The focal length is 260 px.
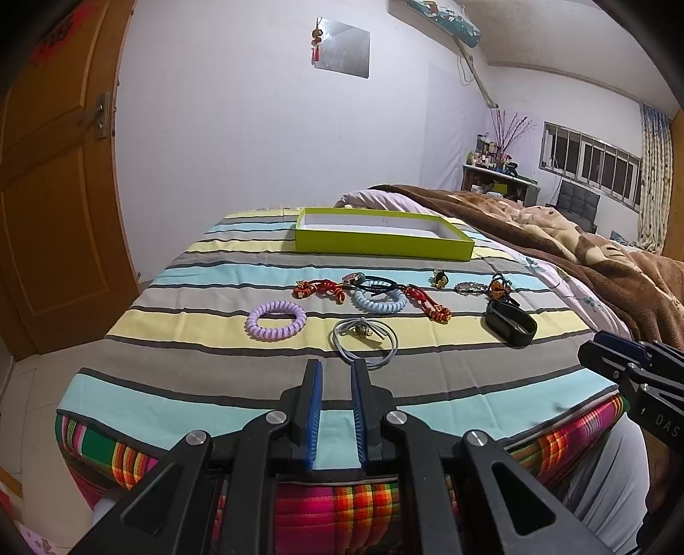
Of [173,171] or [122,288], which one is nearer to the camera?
[122,288]

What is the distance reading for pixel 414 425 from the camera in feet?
0.239

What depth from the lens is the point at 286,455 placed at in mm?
65

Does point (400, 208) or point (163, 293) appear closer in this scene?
point (163, 293)

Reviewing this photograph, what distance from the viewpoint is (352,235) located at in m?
0.361

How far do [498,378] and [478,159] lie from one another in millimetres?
2769

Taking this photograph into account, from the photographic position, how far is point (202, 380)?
0.167 meters

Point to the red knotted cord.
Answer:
[331, 287]

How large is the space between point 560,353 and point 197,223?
1464mm

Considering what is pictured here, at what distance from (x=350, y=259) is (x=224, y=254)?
0.605ft

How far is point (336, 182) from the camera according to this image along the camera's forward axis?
1547mm

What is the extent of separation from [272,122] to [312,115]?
246 millimetres

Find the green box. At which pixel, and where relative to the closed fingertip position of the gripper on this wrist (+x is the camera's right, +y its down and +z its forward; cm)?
(385, 246), offset (6.7, -11.1, 24.1)

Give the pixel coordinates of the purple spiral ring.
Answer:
(276, 319)

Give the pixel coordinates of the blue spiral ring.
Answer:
(380, 299)

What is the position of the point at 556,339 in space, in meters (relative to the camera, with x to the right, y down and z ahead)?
(0.253, 0.048, 0.226)

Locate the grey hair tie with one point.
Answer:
(364, 342)

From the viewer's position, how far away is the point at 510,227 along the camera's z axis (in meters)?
0.723

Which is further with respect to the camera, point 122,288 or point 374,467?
point 122,288

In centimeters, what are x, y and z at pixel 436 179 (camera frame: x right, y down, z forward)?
(86.9, -106.3, 206.1)

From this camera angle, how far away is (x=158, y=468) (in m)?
0.048

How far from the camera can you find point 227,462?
6.2 centimetres

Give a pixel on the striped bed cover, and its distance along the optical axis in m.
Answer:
[205,363], 0.182 m
